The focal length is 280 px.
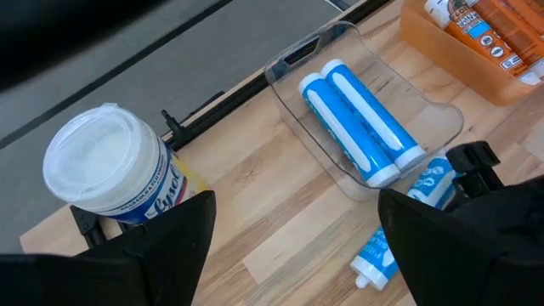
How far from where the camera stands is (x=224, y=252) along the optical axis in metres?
0.420

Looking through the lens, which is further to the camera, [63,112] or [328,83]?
[63,112]

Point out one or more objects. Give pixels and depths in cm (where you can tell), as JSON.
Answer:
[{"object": "Lysol wipes", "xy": [115, 173], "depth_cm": 25.7}, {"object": "clear plastic bin", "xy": [442, 115]}]

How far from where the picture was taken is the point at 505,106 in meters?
0.460

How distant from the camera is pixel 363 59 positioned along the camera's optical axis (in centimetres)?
53.9

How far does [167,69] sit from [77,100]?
24.13 inches

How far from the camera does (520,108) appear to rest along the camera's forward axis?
457mm

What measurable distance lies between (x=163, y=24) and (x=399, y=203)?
2.254m

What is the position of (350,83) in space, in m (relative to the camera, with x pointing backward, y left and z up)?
(-0.456, -0.127, 0.119)

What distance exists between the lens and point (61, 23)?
1.795 meters

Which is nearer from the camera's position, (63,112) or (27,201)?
(27,201)

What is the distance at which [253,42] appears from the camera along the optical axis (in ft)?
5.884

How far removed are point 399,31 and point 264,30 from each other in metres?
1.452

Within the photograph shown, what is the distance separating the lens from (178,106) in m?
1.658

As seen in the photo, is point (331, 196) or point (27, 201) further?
point (27, 201)

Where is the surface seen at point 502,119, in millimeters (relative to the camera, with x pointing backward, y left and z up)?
(-452, -380, 60)

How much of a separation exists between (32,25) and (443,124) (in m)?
2.279

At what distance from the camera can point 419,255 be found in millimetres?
80
